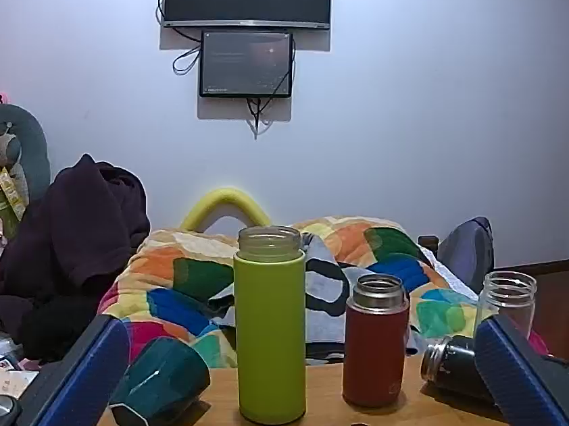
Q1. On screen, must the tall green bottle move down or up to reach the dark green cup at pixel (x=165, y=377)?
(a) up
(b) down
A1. (b) down

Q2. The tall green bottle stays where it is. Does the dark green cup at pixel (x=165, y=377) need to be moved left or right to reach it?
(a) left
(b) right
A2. (b) right

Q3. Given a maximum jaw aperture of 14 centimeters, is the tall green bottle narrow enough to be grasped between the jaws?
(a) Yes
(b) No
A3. (a) Yes

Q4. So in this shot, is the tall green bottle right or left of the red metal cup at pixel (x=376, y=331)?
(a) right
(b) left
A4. (b) left

